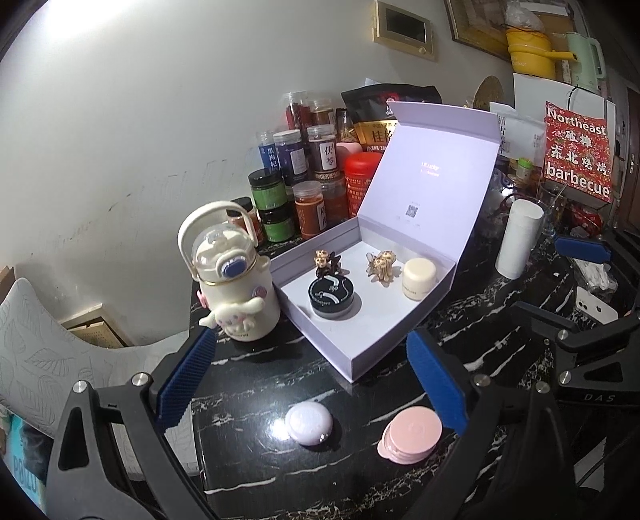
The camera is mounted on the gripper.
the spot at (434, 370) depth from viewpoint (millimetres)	81
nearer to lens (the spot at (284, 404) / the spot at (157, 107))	spot at (284, 404)
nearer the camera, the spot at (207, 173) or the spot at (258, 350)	spot at (258, 350)
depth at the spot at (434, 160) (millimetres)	372
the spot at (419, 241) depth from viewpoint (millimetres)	377
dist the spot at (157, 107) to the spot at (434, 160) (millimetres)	619
